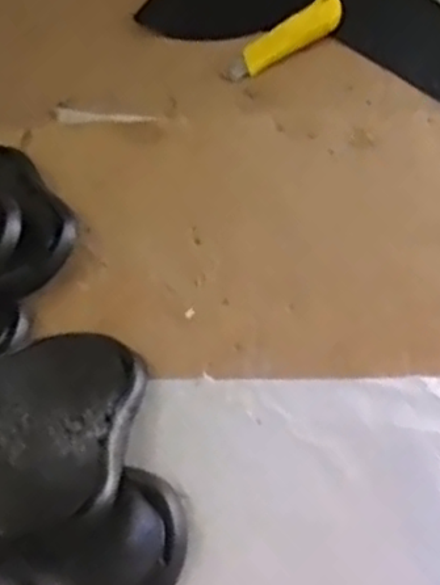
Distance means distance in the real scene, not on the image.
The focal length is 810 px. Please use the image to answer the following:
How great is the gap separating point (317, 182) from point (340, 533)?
0.292 m

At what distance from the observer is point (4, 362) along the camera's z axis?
623 millimetres

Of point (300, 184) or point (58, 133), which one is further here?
point (58, 133)

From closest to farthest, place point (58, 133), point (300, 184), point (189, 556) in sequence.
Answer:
point (189, 556) → point (300, 184) → point (58, 133)

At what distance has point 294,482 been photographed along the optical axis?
590mm

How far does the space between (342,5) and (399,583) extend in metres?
0.581

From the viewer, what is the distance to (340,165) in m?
0.698

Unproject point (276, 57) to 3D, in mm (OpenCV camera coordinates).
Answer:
(58, -239, 810)

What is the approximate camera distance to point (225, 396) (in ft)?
2.062

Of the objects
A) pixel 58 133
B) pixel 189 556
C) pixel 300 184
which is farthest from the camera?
pixel 58 133

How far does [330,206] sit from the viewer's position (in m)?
0.678

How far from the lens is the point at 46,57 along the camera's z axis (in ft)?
2.850

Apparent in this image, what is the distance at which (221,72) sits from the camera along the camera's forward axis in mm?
828

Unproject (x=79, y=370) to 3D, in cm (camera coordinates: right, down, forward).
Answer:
(-10.4, 5.8, 62.8)

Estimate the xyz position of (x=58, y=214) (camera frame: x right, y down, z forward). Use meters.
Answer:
(-0.137, -0.068, 0.715)

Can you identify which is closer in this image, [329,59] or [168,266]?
[168,266]

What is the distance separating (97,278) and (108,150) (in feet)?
0.441

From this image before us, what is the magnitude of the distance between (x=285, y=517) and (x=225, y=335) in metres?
0.156

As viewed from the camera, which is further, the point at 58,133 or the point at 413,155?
the point at 58,133

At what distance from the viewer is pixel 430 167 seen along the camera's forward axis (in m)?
0.694

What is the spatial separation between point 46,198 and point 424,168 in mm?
331

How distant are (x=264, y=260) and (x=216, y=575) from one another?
251mm

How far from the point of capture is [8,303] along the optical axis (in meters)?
0.683
